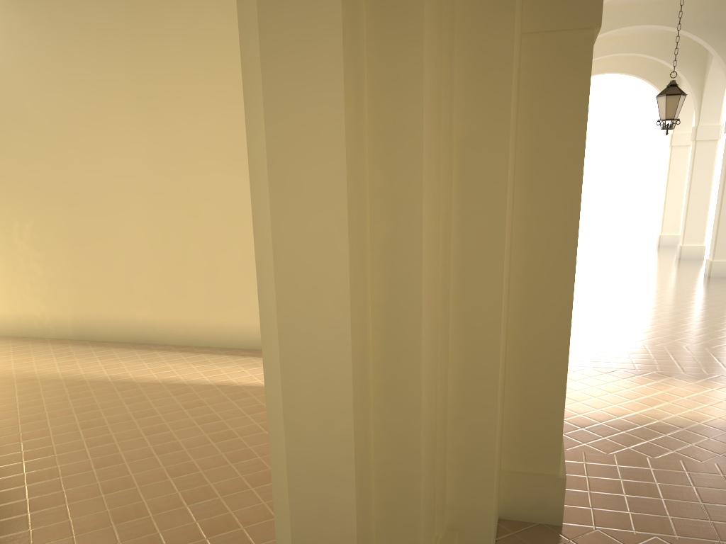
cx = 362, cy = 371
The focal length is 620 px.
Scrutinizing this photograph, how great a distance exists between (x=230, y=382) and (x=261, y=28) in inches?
258

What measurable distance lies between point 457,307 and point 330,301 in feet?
3.98

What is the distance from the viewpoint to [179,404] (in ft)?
25.9

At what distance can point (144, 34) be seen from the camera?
9321mm

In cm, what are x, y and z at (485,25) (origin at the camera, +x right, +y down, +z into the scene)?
(64, -180, 324)

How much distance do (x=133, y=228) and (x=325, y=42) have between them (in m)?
8.78

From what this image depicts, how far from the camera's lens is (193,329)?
10588 mm

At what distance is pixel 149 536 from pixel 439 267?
321 centimetres

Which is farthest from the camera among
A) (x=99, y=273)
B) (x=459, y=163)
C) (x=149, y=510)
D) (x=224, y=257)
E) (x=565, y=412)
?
(x=99, y=273)

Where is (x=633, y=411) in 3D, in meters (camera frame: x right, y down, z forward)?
(3.18, 0.47, 7.31)

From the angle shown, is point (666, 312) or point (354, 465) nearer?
point (354, 465)

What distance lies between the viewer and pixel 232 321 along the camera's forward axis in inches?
407

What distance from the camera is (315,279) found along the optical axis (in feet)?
8.93

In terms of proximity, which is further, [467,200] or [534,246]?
[534,246]

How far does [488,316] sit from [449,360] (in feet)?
1.15

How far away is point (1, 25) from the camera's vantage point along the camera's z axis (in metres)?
9.90

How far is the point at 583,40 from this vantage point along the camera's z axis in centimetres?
400

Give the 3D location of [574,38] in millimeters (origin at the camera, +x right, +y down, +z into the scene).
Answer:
(1366, -2147, 4006)

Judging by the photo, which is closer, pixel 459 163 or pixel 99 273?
pixel 459 163

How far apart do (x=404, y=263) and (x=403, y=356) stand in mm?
459

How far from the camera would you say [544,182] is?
4301 millimetres

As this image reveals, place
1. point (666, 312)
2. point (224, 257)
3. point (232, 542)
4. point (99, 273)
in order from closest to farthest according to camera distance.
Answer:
point (232, 542) → point (224, 257) → point (99, 273) → point (666, 312)

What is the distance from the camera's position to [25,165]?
1052 cm
